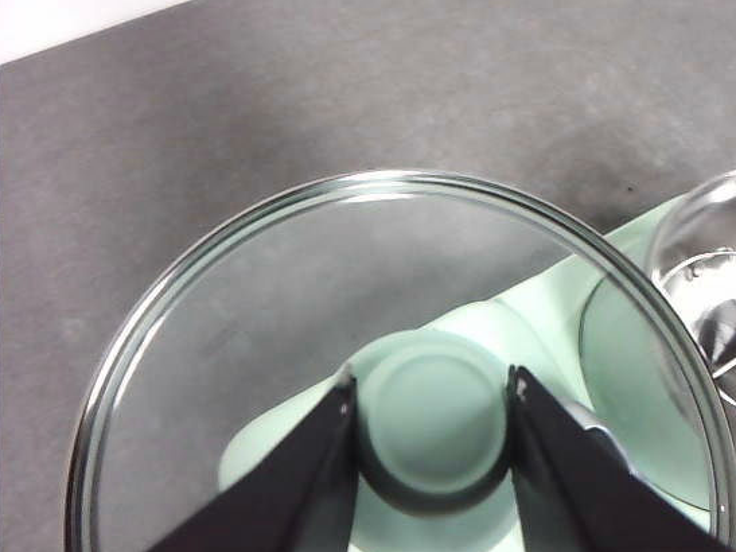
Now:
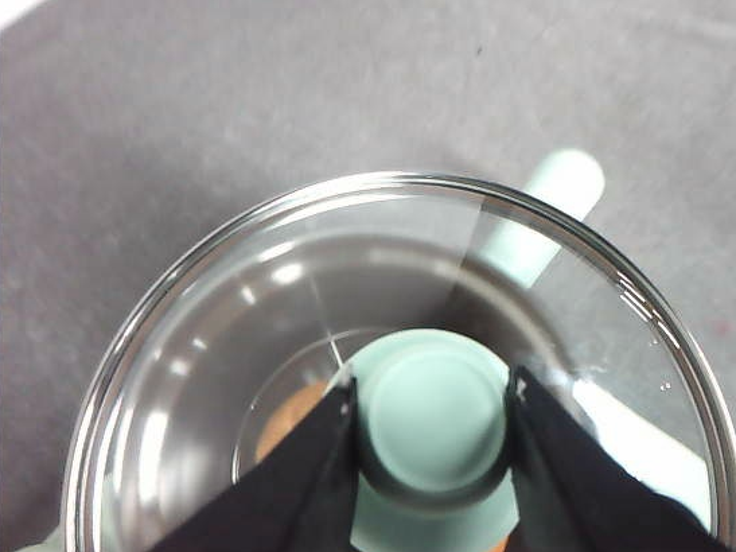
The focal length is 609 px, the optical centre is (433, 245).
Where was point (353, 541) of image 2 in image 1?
moved
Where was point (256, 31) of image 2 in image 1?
out of view
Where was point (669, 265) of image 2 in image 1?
out of view
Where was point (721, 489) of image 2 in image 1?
moved
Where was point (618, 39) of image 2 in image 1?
out of view
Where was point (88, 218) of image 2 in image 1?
[491, 90]
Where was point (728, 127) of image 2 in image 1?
out of view
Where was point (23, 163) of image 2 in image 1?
[452, 28]
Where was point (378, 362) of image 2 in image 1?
moved
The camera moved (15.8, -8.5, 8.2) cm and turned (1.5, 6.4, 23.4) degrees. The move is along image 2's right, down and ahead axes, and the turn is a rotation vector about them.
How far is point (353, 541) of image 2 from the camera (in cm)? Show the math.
In image 1: it moved, so can't triangulate
Depth ≈ 11.4 cm
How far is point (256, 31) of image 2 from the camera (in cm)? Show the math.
In image 1: out of view, so can't triangulate
Depth ≈ 45.0 cm
